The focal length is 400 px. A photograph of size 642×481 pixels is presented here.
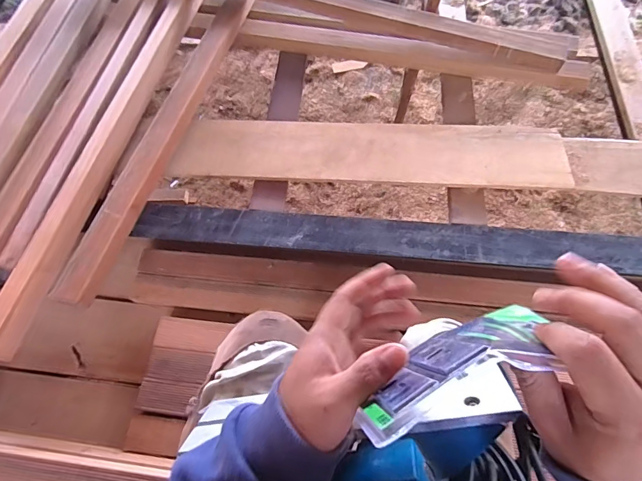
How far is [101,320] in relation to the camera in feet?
3.336

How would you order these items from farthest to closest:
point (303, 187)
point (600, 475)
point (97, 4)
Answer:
1. point (303, 187)
2. point (97, 4)
3. point (600, 475)

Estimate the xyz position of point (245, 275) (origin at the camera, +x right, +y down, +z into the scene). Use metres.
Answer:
(-0.189, 0.089, 1.001)

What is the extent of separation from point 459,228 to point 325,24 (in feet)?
2.773

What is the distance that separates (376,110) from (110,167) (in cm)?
169.9

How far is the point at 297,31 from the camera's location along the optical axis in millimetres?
1351

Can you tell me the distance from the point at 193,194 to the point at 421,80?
1565 millimetres

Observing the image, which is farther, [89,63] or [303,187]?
[303,187]

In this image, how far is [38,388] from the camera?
38.13 inches

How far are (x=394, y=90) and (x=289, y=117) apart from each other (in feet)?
4.509

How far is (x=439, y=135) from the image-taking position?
3.436ft

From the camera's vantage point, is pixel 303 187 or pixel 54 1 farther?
pixel 303 187

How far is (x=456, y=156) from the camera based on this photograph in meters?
1.020

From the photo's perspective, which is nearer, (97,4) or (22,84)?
(22,84)

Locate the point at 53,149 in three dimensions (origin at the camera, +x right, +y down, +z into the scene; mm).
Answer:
(-696, -235, 1038)

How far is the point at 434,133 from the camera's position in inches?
41.34

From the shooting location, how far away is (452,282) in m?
1.012

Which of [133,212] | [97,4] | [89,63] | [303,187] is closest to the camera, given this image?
[133,212]

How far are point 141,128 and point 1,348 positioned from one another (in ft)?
2.124

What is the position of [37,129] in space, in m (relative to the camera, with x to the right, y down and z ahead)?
(-0.771, -0.302, 1.084)

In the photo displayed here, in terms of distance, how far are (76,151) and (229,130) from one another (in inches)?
15.27

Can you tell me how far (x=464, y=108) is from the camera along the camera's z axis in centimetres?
116.8

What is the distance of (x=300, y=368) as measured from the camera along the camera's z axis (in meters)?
0.269
